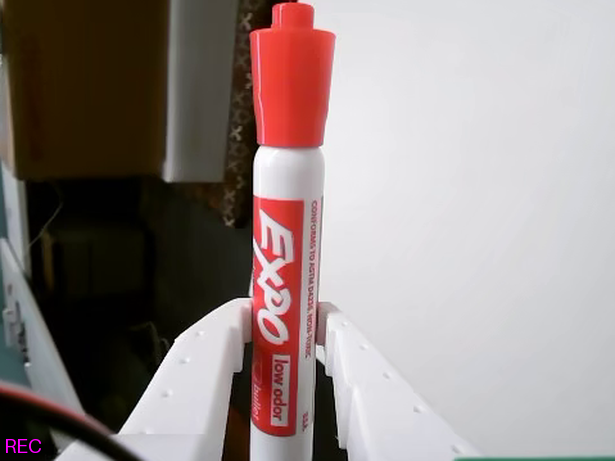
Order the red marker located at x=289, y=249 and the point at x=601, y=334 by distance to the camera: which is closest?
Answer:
Pretty sure it's the red marker located at x=289, y=249.
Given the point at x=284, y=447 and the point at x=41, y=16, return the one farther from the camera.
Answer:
The point at x=41, y=16, it's more distant.
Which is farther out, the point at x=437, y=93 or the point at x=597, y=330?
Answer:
Probably the point at x=437, y=93.
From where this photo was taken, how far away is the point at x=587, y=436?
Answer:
The point at x=587, y=436 sits about 30.2 cm away.
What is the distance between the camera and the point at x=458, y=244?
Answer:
Around 36.1 cm.
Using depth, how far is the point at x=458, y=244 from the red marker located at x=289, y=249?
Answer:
Roughly 25.9 cm.
